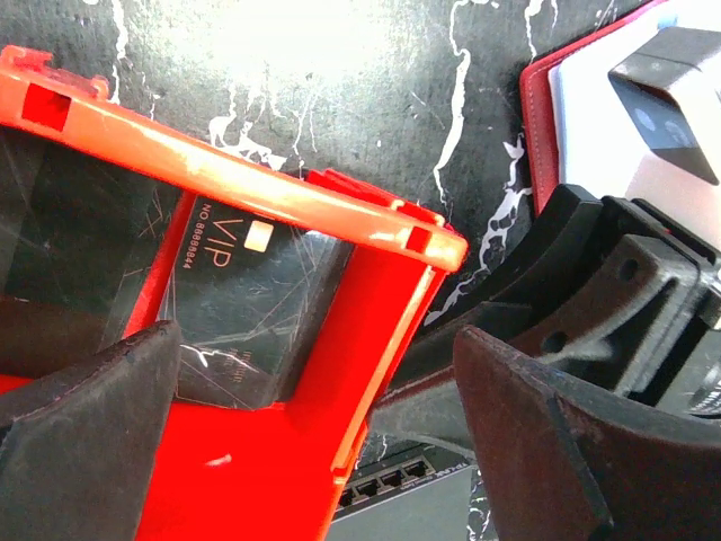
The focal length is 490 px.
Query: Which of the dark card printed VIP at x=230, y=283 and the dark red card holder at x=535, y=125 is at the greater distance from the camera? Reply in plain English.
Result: Probably the dark red card holder.
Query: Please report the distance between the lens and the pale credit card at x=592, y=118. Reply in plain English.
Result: The depth is 23.4 centimeters.
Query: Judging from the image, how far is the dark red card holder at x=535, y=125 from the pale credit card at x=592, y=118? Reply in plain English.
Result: About 3.0 centimeters, straight-line.
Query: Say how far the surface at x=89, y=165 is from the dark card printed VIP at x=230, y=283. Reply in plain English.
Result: They're about 6.6 centimeters apart.
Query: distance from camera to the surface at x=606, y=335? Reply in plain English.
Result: I'd say 16.7 centimeters.
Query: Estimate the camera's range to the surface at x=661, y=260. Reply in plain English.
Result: The surface at x=661, y=260 sits about 15.2 centimeters away.
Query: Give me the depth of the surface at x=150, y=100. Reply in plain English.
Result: Its depth is about 15.9 centimeters.
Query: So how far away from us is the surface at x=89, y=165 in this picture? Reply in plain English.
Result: Around 15.4 centimeters.
